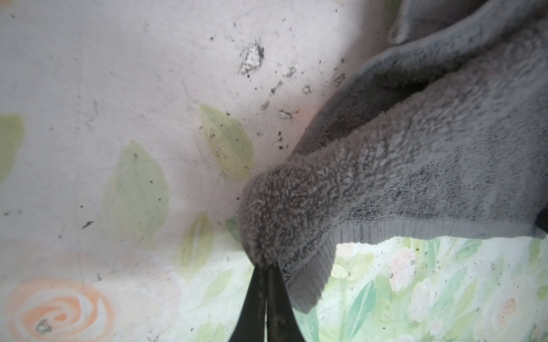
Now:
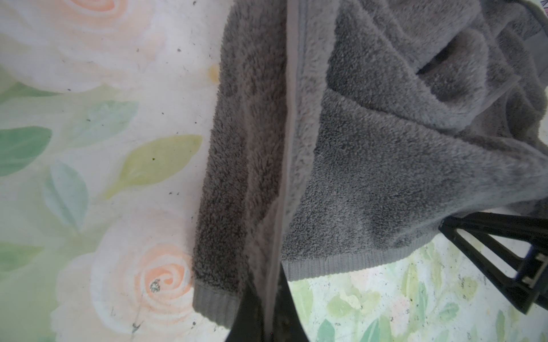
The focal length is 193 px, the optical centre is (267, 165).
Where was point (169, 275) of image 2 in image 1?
[57, 312]
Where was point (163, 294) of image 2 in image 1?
[61, 331]
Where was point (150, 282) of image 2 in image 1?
[34, 324]
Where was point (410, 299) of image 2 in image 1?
[416, 249]
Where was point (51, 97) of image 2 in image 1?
out of view
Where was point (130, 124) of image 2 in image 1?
out of view
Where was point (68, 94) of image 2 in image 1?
out of view
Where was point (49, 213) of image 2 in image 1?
out of view
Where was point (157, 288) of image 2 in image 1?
[50, 327]
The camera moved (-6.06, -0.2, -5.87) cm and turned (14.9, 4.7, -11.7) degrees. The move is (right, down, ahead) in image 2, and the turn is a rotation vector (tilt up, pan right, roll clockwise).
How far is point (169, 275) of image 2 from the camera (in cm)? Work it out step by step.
Same point in image 1: (57, 312)
Lens distortion: small, but non-square pixels can throw off triangulation
Estimated depth ≈ 12.8 cm
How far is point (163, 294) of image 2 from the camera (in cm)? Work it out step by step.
Same point in image 1: (61, 331)
Lens distortion: small, but non-square pixels can throw off triangulation
Estimated depth ≈ 12.7 cm
